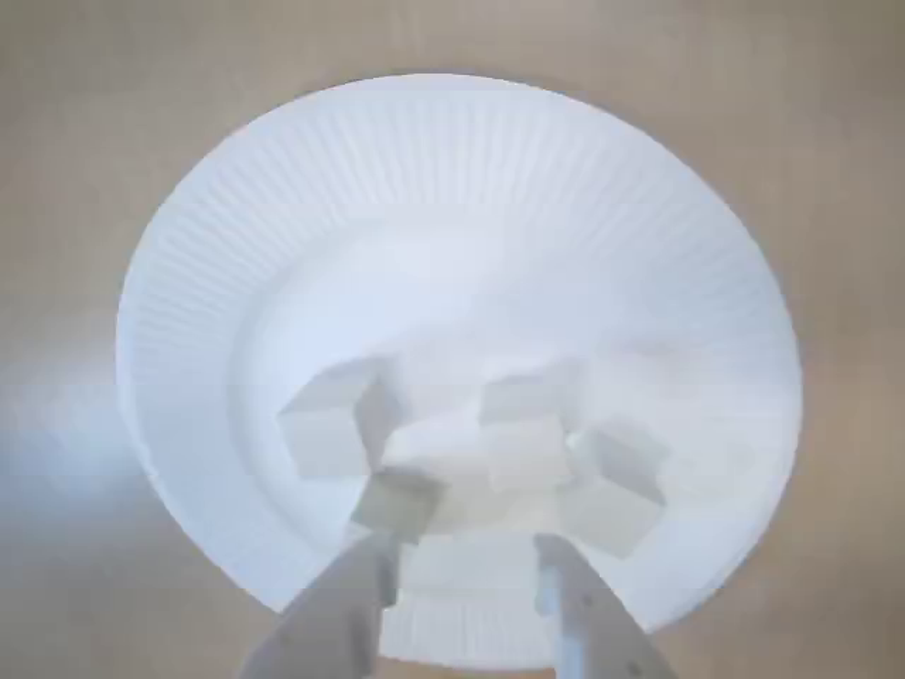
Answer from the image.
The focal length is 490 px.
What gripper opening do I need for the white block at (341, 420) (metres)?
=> I'd estimate 0.034 m.
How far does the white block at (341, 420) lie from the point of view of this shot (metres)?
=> About 0.127 m.
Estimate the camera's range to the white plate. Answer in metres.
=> Its depth is about 0.126 m.
